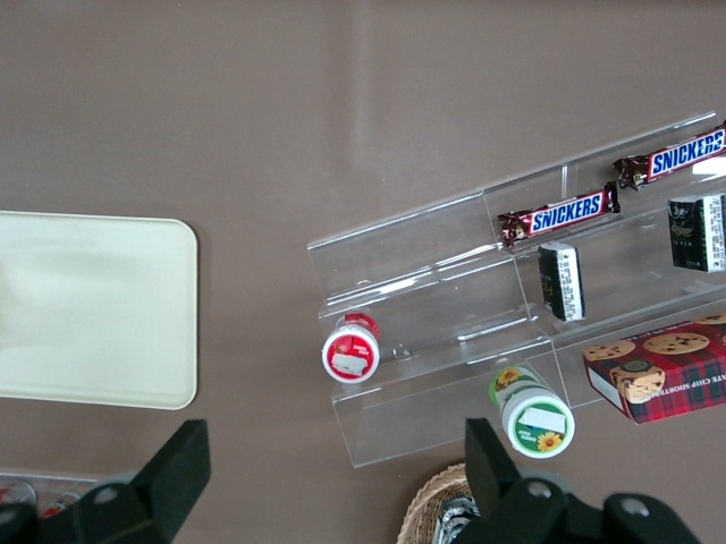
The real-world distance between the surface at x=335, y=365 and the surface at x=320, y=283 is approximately 195mm.
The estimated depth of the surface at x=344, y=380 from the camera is 417mm.
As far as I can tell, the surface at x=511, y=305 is 581mm from the camera.
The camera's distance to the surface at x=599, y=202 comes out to 474mm.
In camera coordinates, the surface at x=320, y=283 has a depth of 590mm.
